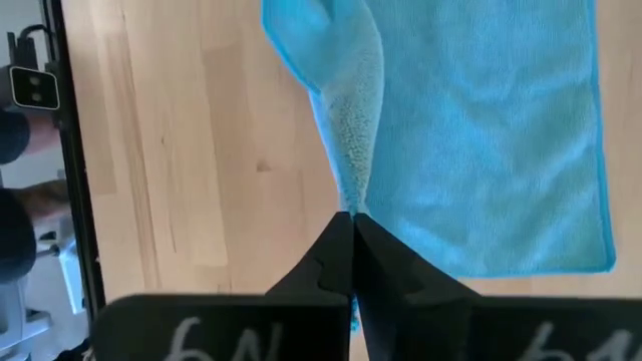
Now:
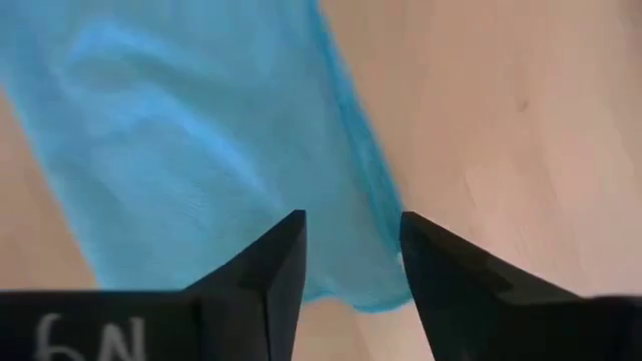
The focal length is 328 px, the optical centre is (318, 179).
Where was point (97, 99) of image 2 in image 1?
[408, 86]
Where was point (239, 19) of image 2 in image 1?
[543, 53]
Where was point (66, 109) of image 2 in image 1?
[383, 88]
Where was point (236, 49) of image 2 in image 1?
[531, 76]
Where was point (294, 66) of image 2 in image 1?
[576, 101]
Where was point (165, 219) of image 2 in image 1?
[425, 184]
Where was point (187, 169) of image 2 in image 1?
[456, 154]
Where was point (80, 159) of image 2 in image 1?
[380, 125]
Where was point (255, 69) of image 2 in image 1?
[541, 95]
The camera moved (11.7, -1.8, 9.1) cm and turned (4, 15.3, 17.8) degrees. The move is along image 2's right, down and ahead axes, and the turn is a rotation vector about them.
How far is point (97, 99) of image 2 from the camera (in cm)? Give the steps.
Match in image 1: (408, 86)
Lens distortion: small
Without the rotation = (408, 86) rotated by (-4, -15.3, -17.8) degrees = (291, 103)
Disparity in x = 291 − 97 = 194 px
Pixels from centre = 291 − 318 = -27 px
Depth = (focal length × move right − pixels from centre × move ahead) ÷ disparity = (328 × 11.7 − (-27) × 9.1) ÷ 194 = (3837.6 − (-245.7)) ÷ 194 = 4083.3 ÷ 194 = 21.0 cm
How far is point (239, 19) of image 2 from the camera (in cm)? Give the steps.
Match in image 1: (543, 53)
Lens distortion: small
Without the rotation = (543, 53) rotated by (-4, -15.3, -17.8) degrees = (392, 50)
Disparity in x = 392 − 239 = 153 px
Pixels from centre = 392 − 318 = 74 px
Depth = (focal length × move right − pixels from centre × move ahead) ÷ disparity = (328 × 11.7 − 74 × 9.1) ÷ 153 = (3837.6 − 673.4) ÷ 153 = 3164.2 ÷ 153 = 20.7 cm
